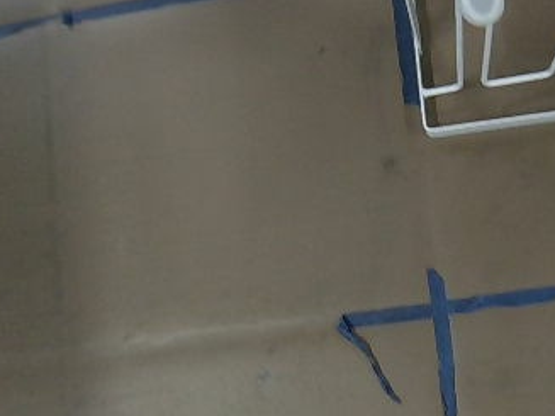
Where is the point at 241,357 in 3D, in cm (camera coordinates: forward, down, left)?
(51.4, 9.7, 2.3)

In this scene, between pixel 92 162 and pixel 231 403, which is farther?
pixel 92 162

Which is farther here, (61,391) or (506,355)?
(61,391)

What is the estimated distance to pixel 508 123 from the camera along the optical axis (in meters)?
0.49

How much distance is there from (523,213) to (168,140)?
0.24 m

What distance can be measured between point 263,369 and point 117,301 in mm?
111

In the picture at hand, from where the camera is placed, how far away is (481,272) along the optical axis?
0.48 metres

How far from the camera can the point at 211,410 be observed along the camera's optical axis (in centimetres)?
51.3

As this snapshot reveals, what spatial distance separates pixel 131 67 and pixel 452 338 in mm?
289

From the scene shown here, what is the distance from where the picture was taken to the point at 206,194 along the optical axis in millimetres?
541

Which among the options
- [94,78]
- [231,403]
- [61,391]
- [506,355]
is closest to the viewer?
[506,355]

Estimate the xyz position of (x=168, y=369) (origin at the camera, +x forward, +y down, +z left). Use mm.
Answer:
(526, 106, 71)

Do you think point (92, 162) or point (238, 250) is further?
point (92, 162)

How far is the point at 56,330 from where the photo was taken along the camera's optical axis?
552 millimetres

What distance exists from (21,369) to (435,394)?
28.0 centimetres

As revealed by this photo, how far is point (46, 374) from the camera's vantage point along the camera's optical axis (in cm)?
54.8

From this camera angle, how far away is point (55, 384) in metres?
0.55

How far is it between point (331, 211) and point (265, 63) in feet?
0.37

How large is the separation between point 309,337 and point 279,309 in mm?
27

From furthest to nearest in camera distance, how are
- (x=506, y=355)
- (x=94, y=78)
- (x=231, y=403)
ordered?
1. (x=94, y=78)
2. (x=231, y=403)
3. (x=506, y=355)

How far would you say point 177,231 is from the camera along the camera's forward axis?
0.54 metres

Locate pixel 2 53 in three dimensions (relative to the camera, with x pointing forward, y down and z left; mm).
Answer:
(602, -109, 193)

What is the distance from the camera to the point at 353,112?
524mm
